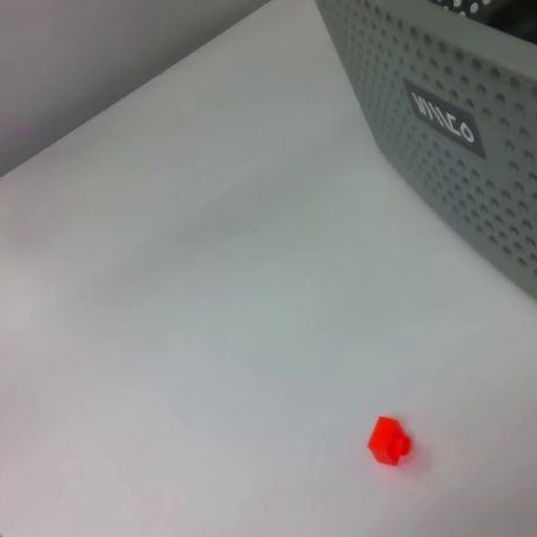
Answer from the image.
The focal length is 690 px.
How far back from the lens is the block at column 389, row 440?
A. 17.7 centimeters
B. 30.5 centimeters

B

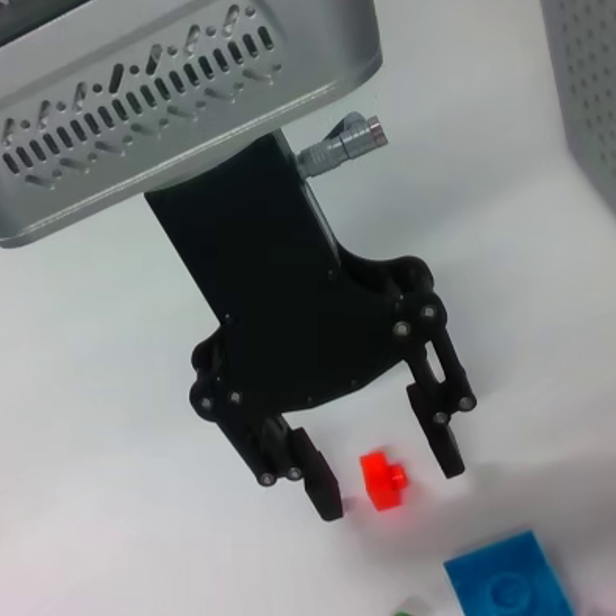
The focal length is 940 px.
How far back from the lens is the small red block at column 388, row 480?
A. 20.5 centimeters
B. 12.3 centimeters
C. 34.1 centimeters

C

